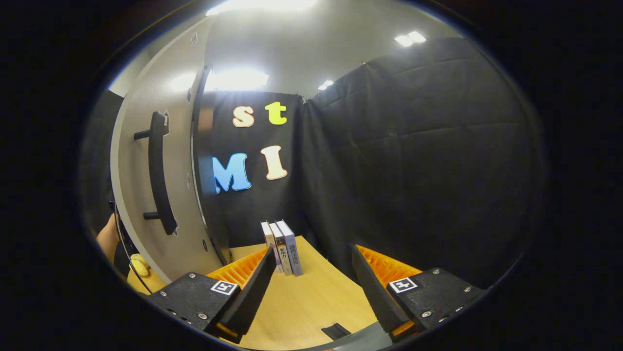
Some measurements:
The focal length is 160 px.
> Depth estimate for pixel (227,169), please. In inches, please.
39.4 in.
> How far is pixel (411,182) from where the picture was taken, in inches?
23.5 in.
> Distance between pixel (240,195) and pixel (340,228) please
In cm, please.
75.0 cm.
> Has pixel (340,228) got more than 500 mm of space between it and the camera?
Yep.
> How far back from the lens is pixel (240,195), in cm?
102.1 cm.
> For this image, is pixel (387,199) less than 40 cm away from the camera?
Nope.
